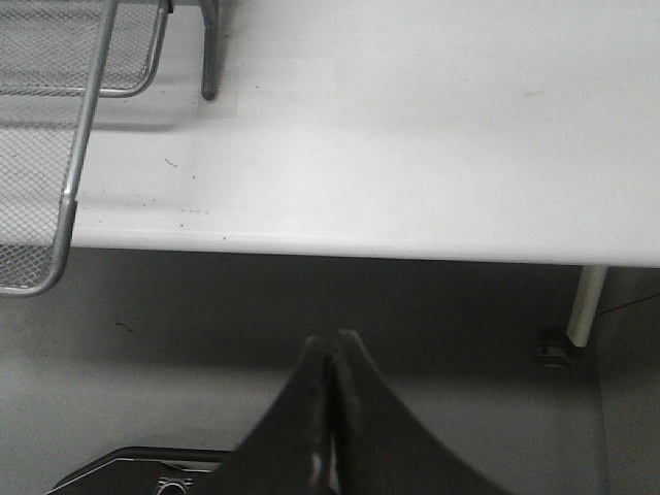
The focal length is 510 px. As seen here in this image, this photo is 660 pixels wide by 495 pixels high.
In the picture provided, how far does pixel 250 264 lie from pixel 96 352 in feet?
1.25

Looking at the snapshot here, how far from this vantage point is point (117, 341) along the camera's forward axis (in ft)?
3.67

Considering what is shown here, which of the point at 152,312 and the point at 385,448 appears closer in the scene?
the point at 385,448

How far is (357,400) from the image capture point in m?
0.08

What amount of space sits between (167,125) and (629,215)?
33.3 centimetres

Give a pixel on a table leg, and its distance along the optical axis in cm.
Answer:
(582,306), 80.6 cm

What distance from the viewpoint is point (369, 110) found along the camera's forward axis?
37.8cm

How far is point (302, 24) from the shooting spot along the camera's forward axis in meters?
0.40

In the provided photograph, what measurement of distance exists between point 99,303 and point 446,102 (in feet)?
3.30

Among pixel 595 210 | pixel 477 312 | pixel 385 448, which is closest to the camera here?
pixel 385 448

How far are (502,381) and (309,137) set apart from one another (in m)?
0.83

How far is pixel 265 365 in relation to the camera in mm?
1077

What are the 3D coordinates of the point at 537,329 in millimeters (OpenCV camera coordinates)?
(431, 192, 1045)

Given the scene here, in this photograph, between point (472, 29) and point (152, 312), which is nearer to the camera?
point (472, 29)

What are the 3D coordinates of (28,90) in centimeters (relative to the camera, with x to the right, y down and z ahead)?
(-20.5, -10.0, 35.2)

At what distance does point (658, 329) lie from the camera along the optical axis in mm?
719

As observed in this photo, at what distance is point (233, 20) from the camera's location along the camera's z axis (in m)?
0.41

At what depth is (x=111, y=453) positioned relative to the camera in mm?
1005
